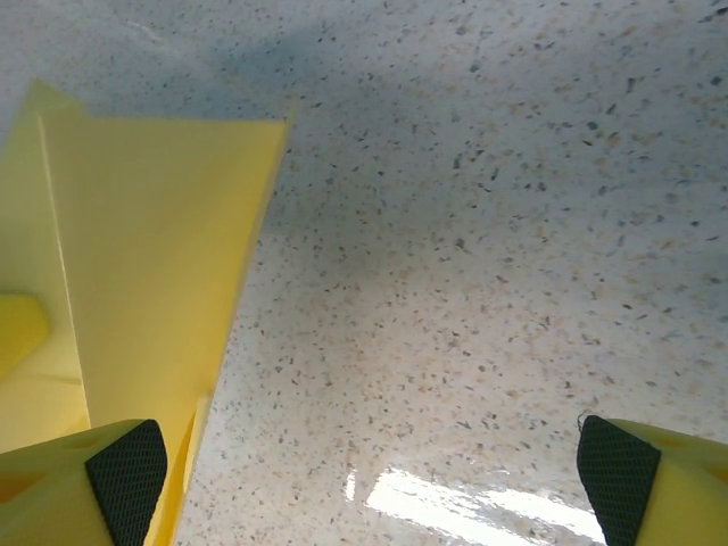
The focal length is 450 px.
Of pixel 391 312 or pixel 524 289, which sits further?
pixel 391 312

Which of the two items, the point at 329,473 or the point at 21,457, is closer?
the point at 21,457

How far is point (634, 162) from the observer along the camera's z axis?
0.14 m

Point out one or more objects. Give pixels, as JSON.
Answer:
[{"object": "plane", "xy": [148, 262]}]

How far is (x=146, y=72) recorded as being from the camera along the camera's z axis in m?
0.30

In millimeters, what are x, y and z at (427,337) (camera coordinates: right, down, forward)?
(24, 24, 177)

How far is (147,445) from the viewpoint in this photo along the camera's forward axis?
0.09 meters

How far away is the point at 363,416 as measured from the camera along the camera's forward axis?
192mm

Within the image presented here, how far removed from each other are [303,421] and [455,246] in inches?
4.33

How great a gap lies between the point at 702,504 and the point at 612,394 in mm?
85

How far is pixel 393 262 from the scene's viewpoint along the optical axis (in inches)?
7.37

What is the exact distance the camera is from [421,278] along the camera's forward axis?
17.9cm

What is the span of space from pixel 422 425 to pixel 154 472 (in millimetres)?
110

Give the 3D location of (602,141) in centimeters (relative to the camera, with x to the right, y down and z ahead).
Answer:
(7.8, -4.5, 14.5)

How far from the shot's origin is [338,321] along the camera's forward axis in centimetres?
20.2

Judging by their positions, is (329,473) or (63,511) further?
(329,473)

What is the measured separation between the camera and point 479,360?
0.540 ft

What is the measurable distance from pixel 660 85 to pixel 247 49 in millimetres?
202
